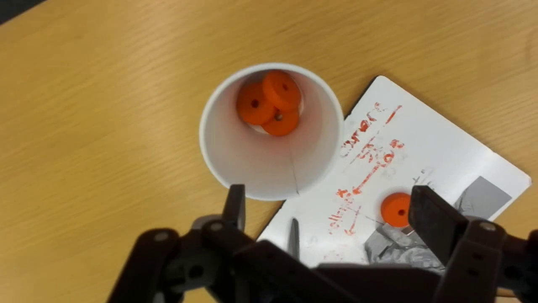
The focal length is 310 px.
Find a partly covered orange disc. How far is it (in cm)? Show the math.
Pixel: (395, 205)
Edge pixels: (394, 226), (396, 192)
Apparent size = sqrt((396 - 394)^2 + (226 - 192)^2) = 34 px
True size: about 3.5 cm
Depth = focal length * true size / apparent size = 310 * 3.5 / 34 = 31.9 cm
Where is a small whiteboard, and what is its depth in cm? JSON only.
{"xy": [406, 148], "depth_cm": 29.8}
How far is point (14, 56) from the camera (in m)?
0.280
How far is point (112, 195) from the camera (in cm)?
33.0
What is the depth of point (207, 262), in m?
0.113
